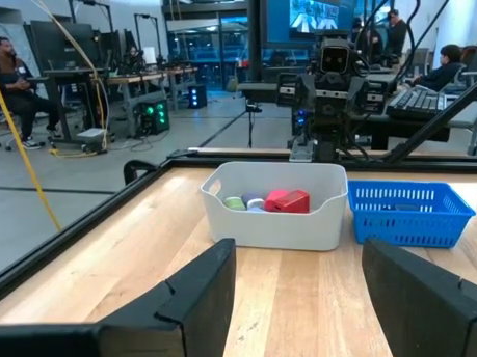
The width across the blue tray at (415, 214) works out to 5.6 in.
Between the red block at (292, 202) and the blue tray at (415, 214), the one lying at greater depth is the red block.
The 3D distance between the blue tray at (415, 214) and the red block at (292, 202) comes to 6.4 in.
